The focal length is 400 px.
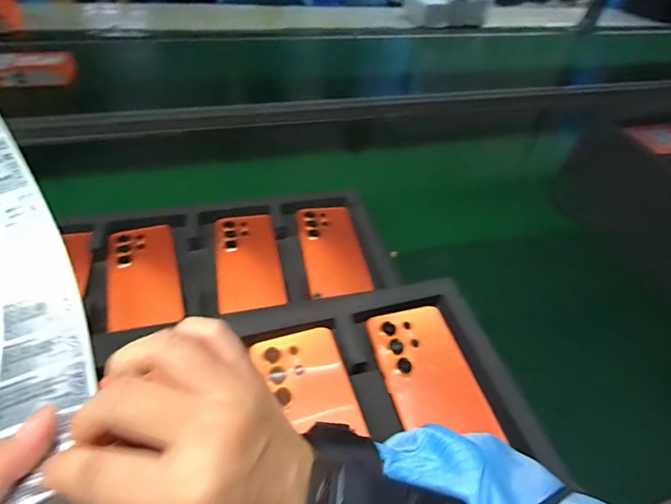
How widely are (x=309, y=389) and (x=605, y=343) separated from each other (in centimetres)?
64.6

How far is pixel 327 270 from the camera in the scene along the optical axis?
20.47 inches

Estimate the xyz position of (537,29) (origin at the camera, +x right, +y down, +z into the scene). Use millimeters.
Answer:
(750, -823, 1486)

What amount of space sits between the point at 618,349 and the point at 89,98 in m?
1.613

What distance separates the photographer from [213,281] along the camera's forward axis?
1.605ft

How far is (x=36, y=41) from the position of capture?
1.079 meters

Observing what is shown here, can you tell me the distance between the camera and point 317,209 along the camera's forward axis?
0.605 metres

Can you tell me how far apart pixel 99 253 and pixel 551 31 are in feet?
5.509

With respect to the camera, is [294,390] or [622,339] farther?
[622,339]

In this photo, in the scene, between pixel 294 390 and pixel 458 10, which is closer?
pixel 294 390

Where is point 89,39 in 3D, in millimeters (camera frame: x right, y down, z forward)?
(-717, -619, 1163)

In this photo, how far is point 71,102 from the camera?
1.290 m

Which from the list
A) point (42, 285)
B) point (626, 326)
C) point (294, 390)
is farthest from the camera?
point (626, 326)

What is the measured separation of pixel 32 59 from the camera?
92.2 cm

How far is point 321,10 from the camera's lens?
1653mm

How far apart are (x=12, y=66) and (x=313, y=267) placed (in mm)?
891

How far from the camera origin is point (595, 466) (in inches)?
27.44

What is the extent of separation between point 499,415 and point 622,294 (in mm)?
536

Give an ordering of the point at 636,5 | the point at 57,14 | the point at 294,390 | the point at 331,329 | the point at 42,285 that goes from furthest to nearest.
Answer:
1. the point at 636,5
2. the point at 57,14
3. the point at 331,329
4. the point at 294,390
5. the point at 42,285

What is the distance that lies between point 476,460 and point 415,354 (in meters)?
0.180

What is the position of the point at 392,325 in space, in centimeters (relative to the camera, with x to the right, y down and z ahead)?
(5.5, 7.2, 39.0)

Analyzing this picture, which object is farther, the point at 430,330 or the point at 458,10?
the point at 458,10

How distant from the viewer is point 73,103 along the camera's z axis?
4.251 ft
